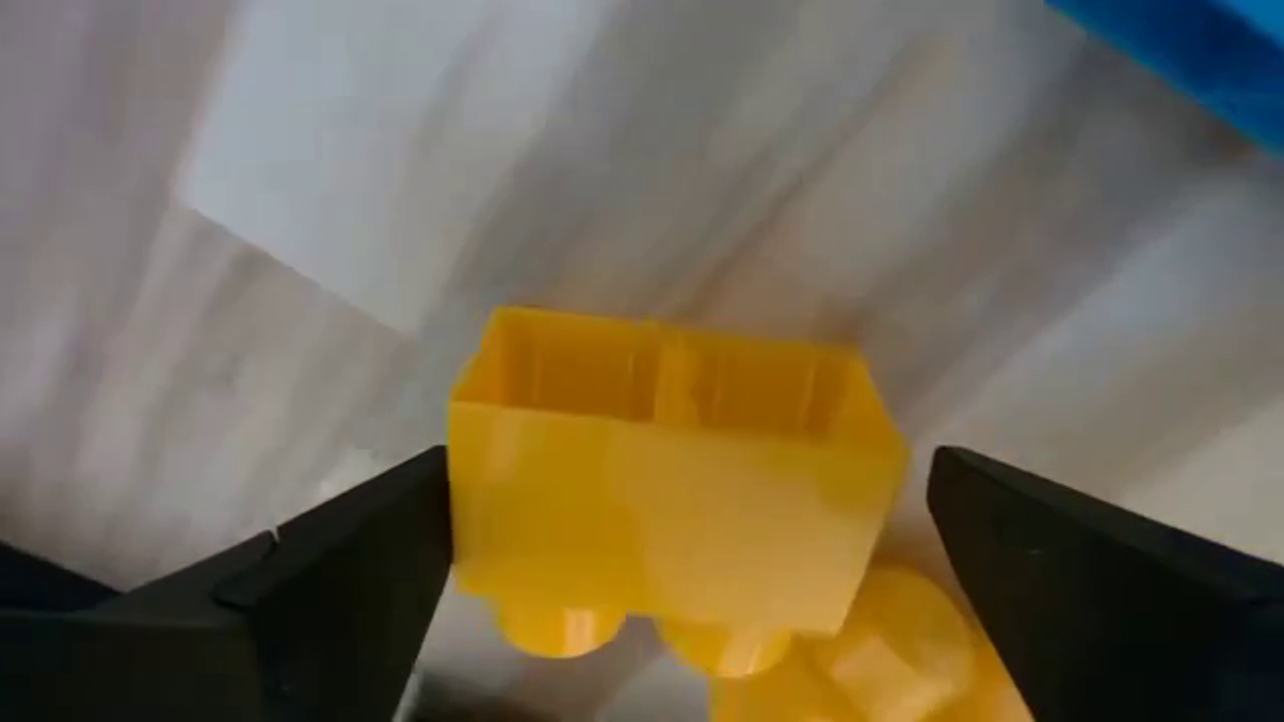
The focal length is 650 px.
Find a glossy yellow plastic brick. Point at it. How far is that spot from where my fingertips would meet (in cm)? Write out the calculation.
Where the fingertips would meet: at (706, 480), depth ≈ 11.0 cm
Glossy yellow plastic brick: at (679, 458), depth ≈ 8.8 cm
Ahead = object depth - fingertip depth = 8.8 - 11.0 = -2.2 cm
Right of the fingertips ≈ -0.6 cm
Down from the fingertips ≈ -0.7 cm
Distance = sqrt(ahead^2 + right^2 + down^2) = sqrt((-2.2)^2 + (-0.6)^2 + (-0.7)^2) = 2.4 cm
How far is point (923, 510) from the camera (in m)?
0.128
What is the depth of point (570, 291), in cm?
10.8
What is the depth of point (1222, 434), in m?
0.116
